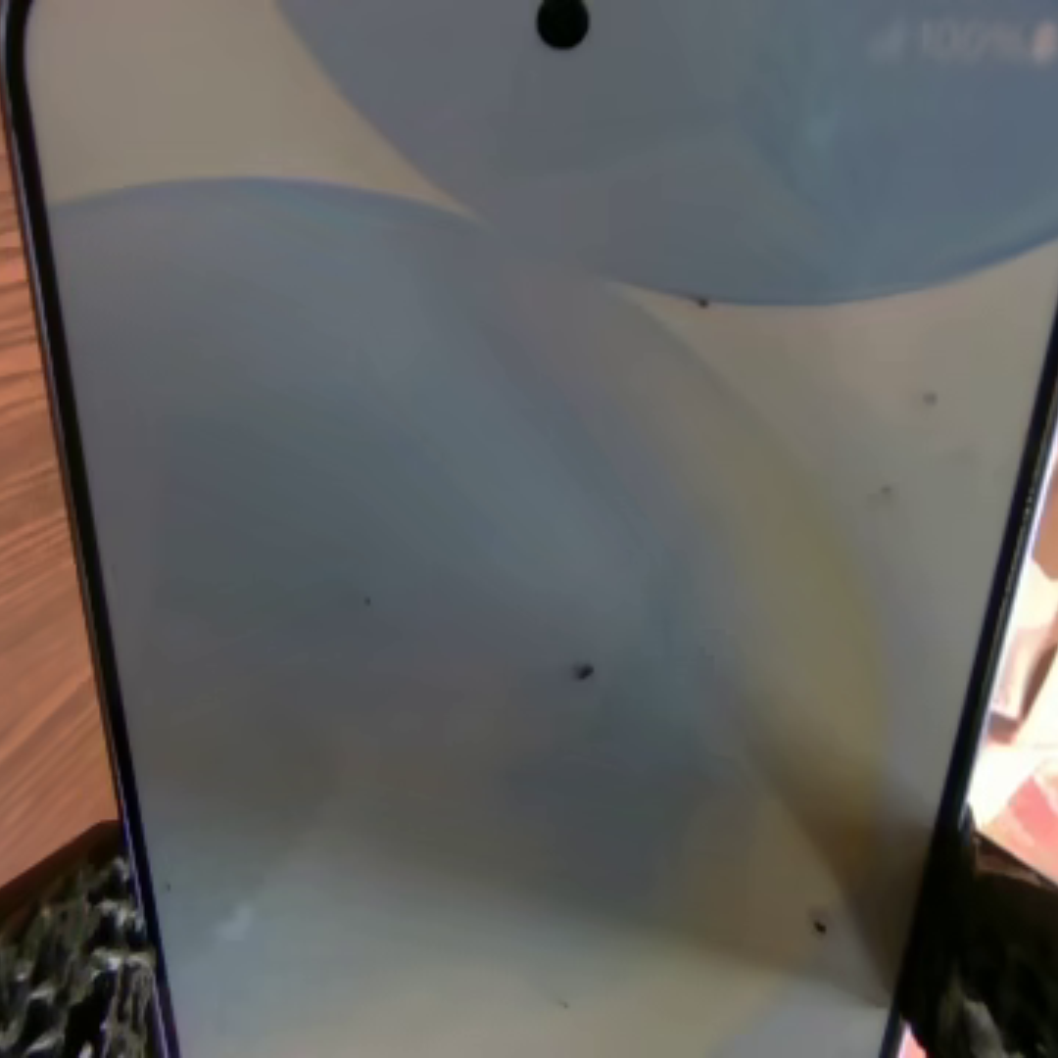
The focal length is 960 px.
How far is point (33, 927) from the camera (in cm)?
7.1
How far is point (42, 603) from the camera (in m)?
0.303
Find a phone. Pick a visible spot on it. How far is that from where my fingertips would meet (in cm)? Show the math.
Where the fingertips would meet: pixel (539, 868), depth ~ 9.5 cm
Phone: pixel (562, 295), depth ~ 7.1 cm
Forward = object depth - fingertip depth = 7.1 - 9.5 = -2.4 cm
Right of the fingertips ~ 0.2 cm
Down from the fingertips ~ -5.1 cm
Total distance = sqrt(forward**2 + right**2 + down**2) = sqrt((-2.4)**2 + 0.2**2 + (-5.1)**2) = 5.6 cm
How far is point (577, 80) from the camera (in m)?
0.066
